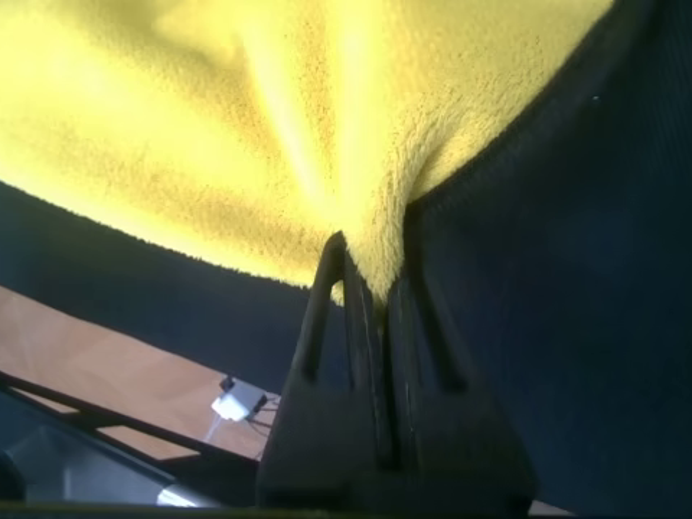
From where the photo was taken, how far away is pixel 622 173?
0.553 feet

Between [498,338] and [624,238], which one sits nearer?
[624,238]

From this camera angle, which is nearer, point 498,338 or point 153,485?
point 498,338

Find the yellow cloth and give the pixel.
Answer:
(235,130)

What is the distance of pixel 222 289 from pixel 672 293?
0.670 feet

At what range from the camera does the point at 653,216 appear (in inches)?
6.74

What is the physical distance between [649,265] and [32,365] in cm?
193.3

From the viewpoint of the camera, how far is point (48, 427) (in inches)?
13.86

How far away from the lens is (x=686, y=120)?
156 mm

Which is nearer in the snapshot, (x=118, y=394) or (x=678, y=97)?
(x=678, y=97)

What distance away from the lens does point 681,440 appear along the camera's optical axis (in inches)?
7.94

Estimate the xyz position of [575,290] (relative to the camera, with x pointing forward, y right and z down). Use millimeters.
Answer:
(190, 92, 13)

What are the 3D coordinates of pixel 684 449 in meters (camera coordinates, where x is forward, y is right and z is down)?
(0.203, 0.145, 0.082)

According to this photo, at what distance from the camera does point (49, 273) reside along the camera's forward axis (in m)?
0.296

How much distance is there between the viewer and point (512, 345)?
209 mm

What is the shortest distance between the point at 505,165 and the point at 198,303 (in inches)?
6.99

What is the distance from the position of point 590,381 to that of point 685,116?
110 mm

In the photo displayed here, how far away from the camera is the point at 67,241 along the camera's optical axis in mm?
278
